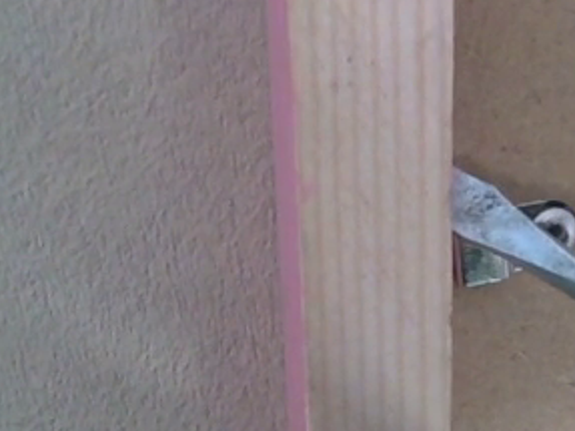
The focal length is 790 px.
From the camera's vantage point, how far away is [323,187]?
70 mm

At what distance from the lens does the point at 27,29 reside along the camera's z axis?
0.086 m

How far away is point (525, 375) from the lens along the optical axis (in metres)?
0.090

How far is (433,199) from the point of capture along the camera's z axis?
7.1 cm

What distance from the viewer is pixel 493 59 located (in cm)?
8.4

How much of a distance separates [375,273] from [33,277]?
1.60 inches

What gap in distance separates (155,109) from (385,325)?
0.118ft

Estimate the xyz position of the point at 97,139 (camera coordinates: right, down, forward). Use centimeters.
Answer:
(-2.0, -0.8, 8.9)

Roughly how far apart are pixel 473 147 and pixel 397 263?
2.1cm

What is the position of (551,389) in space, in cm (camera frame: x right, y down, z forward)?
(3.2, 2.1, 9.0)

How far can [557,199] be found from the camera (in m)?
0.087

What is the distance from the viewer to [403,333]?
0.073m

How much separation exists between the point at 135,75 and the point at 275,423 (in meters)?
0.044

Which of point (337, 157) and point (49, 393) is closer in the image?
point (337, 157)

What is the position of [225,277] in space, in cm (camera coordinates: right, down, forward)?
(-0.7, 0.7, 9.3)

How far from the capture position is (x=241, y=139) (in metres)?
0.090

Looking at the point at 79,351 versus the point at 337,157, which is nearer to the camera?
the point at 337,157

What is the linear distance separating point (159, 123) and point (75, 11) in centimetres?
1.4

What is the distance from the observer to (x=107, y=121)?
89mm

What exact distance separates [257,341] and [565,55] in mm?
48
